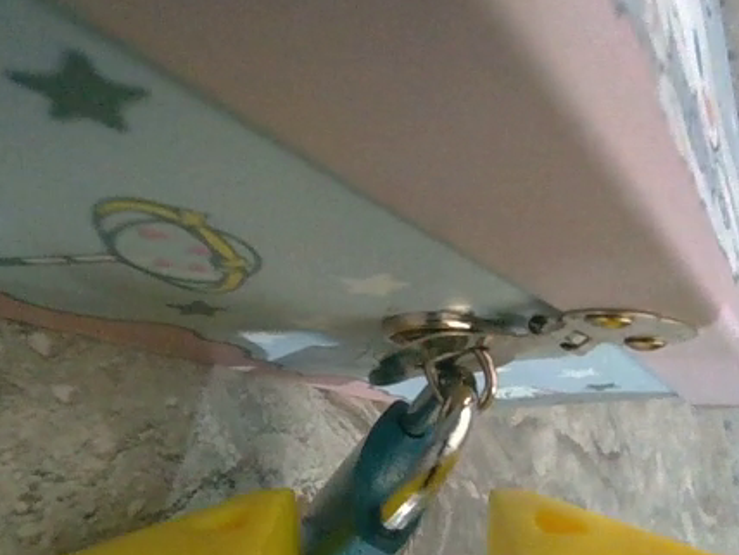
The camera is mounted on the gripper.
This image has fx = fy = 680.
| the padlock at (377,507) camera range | 8.5 cm |
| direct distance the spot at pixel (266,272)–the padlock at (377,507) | 3.7 cm |
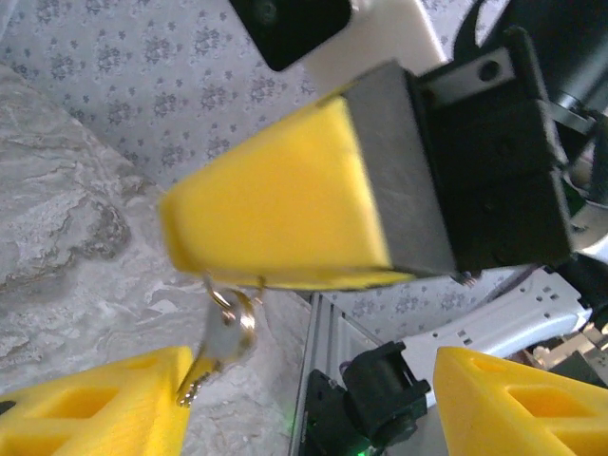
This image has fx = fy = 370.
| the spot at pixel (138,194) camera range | 55.9 cm |
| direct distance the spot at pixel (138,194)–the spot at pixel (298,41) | 50.4 cm |
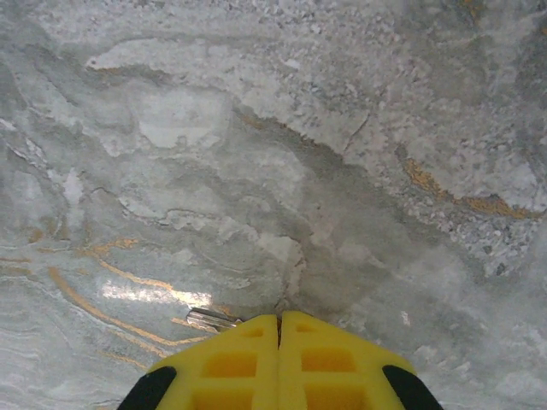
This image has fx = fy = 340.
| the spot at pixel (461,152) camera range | 7.9 cm |
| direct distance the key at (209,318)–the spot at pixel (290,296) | 2.4 cm |
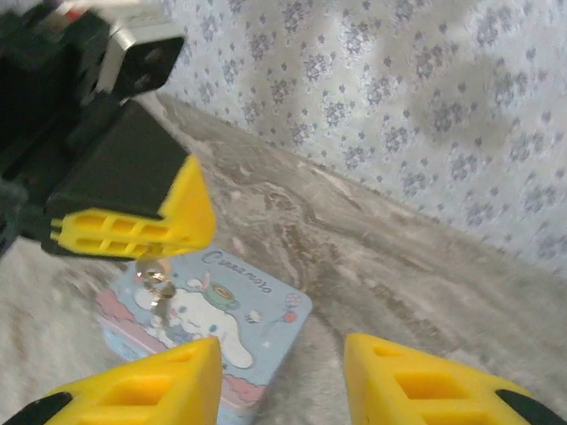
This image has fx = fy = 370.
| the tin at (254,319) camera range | 34.2 cm |
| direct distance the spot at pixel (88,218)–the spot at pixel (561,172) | 55.8 cm |
